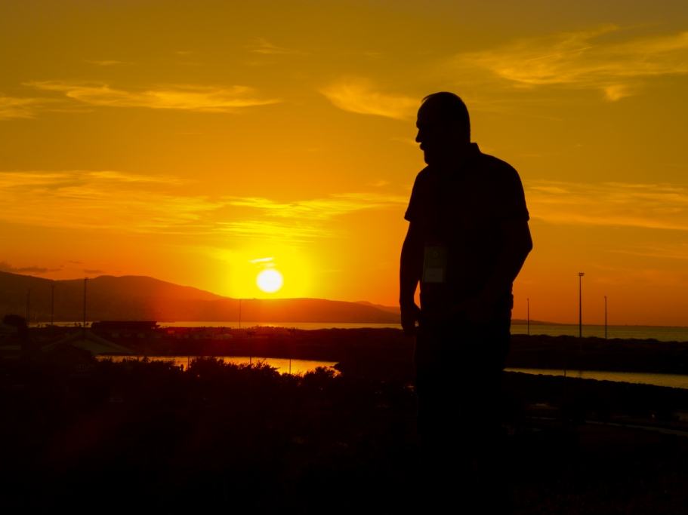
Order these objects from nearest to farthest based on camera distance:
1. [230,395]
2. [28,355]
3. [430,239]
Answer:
[430,239] < [230,395] < [28,355]

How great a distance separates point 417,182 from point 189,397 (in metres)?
32.5

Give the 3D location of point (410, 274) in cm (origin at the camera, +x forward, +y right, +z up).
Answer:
(426, 40, -10)

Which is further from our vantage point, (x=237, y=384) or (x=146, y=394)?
(x=237, y=384)

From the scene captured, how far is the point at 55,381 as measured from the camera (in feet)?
113

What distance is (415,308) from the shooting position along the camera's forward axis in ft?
13.8

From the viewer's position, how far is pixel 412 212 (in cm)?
431

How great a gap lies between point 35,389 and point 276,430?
936cm

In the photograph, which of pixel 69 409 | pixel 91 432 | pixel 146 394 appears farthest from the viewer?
pixel 146 394

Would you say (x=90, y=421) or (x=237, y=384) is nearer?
(x=90, y=421)

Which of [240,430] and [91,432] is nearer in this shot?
[91,432]

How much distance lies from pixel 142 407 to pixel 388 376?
36.0 meters

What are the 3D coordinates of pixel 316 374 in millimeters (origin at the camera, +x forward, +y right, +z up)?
(51636, -1957, -8453)

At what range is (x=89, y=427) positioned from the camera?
1884 cm

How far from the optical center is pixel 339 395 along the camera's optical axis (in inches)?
1600

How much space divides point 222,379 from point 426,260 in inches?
1550

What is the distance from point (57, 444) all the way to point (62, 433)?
8.58 feet

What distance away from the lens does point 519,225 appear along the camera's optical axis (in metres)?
3.75

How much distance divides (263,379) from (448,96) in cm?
3879

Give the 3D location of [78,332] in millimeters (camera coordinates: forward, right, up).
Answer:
(54047, -19968, -5674)

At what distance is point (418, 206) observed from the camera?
4.24 metres

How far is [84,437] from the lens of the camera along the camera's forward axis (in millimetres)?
16623

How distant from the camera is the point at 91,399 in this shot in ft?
99.3
